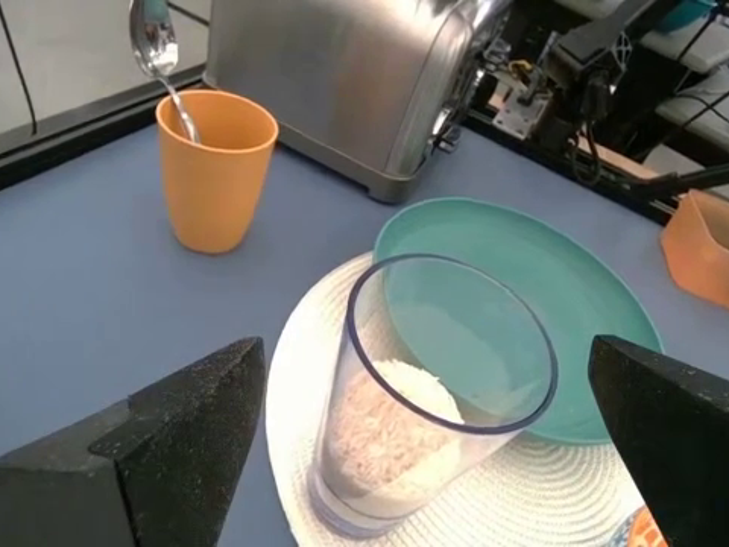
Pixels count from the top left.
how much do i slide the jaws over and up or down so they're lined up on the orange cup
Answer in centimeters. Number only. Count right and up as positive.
[-12.0, +1.0]
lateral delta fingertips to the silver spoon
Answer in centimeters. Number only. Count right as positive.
-15.2
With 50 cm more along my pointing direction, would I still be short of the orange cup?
No
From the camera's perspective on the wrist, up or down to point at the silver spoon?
up
